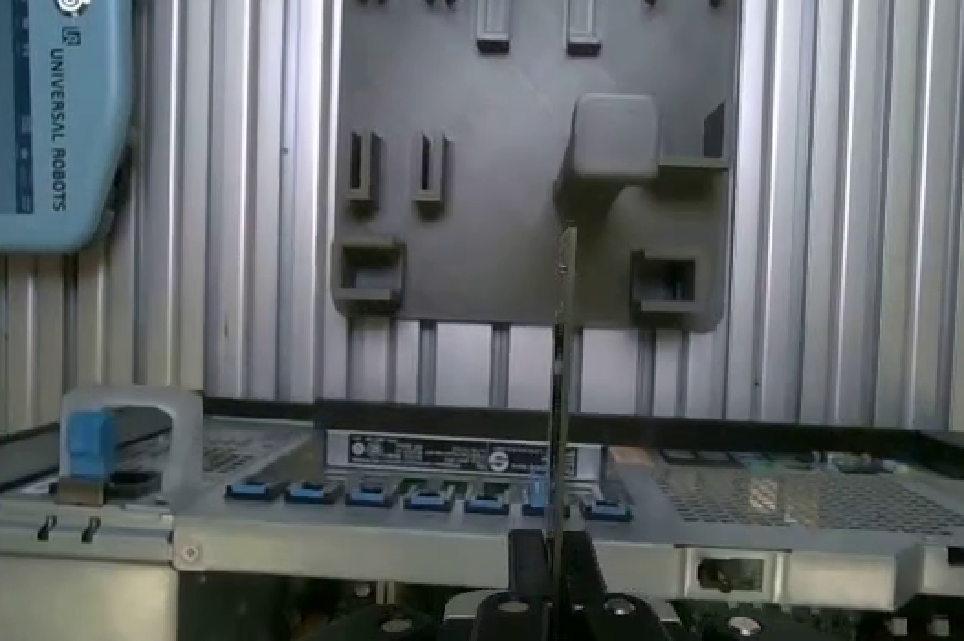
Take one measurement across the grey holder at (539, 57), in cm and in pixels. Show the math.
Physical size ≈ 20.0 cm
Opposite edges: (339, 100), (732, 117)
Size in the image = √((732 - 339)² + (117 - 100)²) = 393 px
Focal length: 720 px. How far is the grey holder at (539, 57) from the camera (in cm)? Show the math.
Depth = focal length × physical size / size in the image = 720 × 20.0 / 393 = 36.6 cm
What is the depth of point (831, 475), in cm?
32.9
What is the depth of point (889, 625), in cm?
35.6
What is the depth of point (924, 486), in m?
0.313
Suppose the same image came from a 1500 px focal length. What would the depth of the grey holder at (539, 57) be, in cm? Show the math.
Depth = focal length × physical size / size in the image = 1500 × 20.0 / 393 = 76.3 cm
